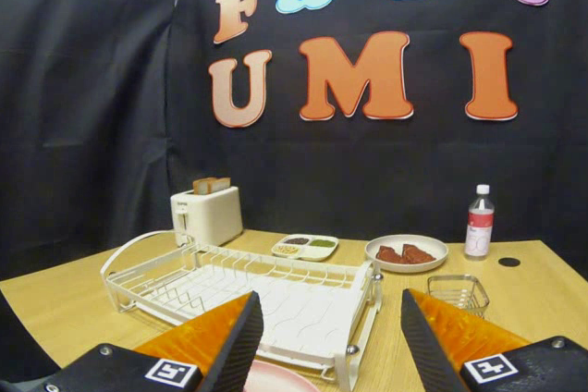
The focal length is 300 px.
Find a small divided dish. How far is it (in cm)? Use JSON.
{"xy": [305, 247], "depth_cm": 74.7}
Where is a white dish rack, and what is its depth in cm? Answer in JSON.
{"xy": [243, 284], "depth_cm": 52.1}
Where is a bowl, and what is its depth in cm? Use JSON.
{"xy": [406, 252], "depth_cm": 66.9}
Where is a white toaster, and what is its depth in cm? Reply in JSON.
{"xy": [207, 214], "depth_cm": 71.2}
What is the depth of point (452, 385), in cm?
6.1
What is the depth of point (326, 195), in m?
0.925
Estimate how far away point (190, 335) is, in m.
0.093
